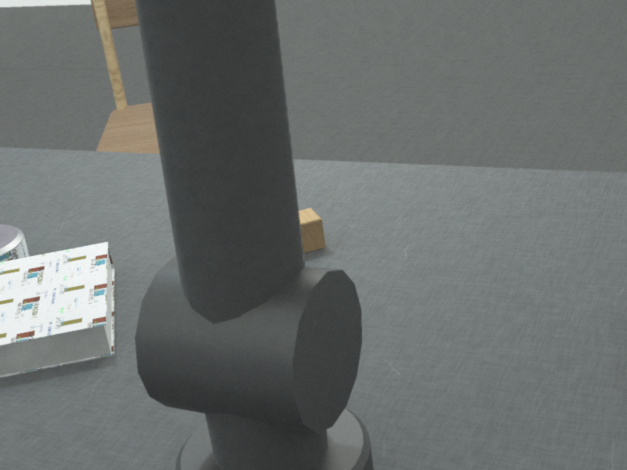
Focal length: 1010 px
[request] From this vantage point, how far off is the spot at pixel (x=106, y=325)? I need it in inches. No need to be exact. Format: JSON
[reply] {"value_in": 33}
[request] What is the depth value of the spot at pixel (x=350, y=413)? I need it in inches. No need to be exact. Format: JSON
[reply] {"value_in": 26}
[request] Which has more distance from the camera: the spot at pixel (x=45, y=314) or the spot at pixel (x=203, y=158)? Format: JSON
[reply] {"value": "spot at pixel (x=45, y=314)"}
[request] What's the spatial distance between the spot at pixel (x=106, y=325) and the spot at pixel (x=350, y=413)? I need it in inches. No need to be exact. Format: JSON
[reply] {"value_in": 11}
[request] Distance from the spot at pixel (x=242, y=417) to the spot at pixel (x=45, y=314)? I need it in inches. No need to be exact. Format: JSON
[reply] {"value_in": 13}
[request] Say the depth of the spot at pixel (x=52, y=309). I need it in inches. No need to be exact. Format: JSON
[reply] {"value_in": 34}
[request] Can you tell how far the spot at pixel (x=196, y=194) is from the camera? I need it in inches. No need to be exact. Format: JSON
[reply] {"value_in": 21}
